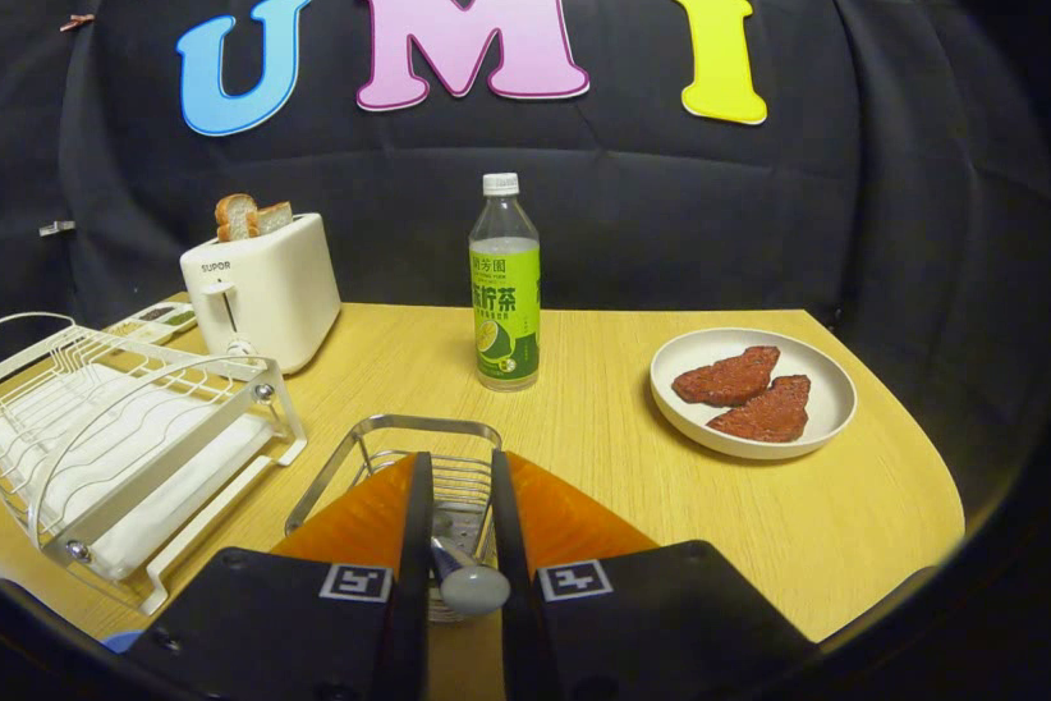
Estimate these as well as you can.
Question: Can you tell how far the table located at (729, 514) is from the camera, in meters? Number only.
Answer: 0.189

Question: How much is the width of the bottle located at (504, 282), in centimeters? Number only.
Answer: 5.7

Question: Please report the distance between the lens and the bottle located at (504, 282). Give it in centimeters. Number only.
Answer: 33.1

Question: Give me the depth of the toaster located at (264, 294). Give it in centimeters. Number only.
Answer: 36.8

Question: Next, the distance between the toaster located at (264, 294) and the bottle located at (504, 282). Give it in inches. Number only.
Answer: 8.9

